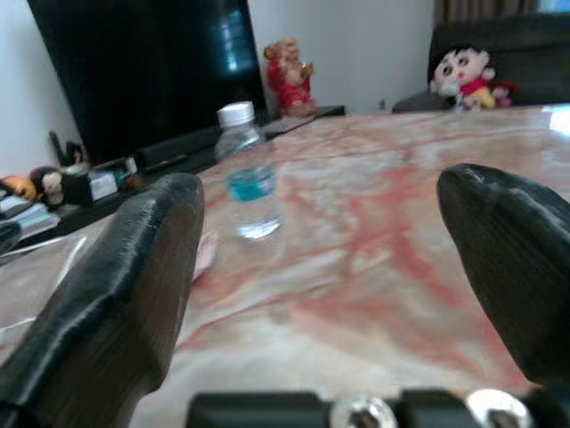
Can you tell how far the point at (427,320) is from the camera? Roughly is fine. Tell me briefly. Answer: Roughly 0.24 meters.
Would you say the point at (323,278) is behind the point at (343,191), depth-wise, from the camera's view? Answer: No
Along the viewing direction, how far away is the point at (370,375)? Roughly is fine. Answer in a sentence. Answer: That's 0.21 meters.
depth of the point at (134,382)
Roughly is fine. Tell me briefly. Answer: Looks like 0.07 meters.
